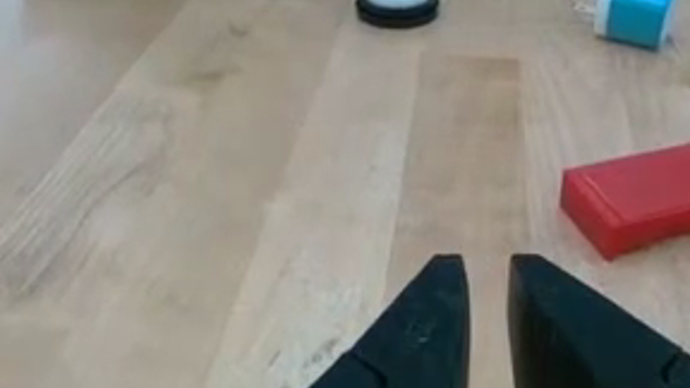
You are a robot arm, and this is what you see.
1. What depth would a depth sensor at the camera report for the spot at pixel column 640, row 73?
Maybe 35.9 cm.
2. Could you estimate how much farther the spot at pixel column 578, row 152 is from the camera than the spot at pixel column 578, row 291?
My estimate is 21.9 cm.
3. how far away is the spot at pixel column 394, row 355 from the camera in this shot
It's 7.5 cm away.
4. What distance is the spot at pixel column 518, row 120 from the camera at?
About 33.1 cm.
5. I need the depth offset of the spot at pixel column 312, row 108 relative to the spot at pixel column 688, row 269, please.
9.4 cm farther.
